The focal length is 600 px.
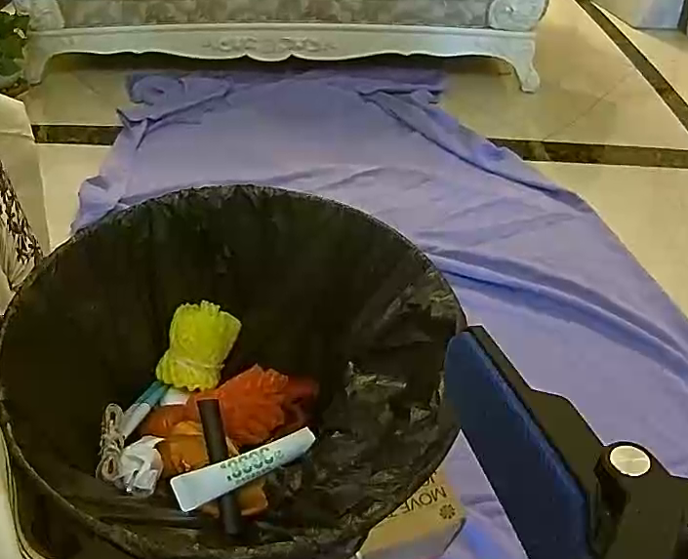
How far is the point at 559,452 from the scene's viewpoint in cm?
8.5

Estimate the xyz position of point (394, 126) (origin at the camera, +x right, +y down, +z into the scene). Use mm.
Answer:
(139, -393, 1538)

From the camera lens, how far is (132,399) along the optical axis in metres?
0.438

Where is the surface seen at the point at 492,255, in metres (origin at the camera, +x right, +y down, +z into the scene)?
(0.299, -0.041, 1.188)

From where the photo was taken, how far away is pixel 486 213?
129.0cm

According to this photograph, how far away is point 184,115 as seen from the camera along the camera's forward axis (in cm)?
154.4

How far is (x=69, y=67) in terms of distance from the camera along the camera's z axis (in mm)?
1756

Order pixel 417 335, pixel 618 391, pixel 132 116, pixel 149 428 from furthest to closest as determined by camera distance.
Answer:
pixel 132 116 > pixel 618 391 > pixel 149 428 > pixel 417 335

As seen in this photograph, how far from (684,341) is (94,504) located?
1.082 metres

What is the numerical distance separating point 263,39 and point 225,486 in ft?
5.013

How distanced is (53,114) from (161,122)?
0.359 m

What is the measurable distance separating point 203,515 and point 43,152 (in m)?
1.356

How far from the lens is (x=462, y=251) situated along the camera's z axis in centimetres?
119.2

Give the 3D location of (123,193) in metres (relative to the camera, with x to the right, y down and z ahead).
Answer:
(-0.501, -0.191, 1.299)

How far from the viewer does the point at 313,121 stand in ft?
5.041

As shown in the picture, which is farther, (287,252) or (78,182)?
(78,182)

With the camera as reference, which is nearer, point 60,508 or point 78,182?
point 60,508

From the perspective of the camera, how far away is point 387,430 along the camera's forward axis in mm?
300

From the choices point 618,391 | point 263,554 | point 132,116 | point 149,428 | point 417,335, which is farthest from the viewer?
point 132,116

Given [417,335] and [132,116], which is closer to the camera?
[417,335]

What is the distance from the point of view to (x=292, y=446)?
0.375m

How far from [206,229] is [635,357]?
2.917 feet

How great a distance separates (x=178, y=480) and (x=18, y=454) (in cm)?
13.7
